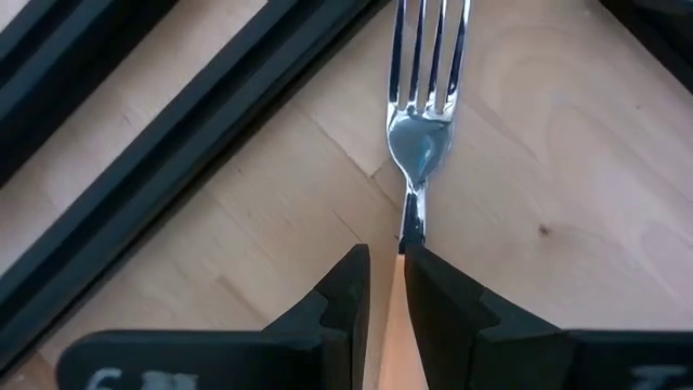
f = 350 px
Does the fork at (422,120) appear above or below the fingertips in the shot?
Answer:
above
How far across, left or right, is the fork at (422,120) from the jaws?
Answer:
1.5 centimetres to the right
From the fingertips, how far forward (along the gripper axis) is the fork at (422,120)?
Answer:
2.6 centimetres
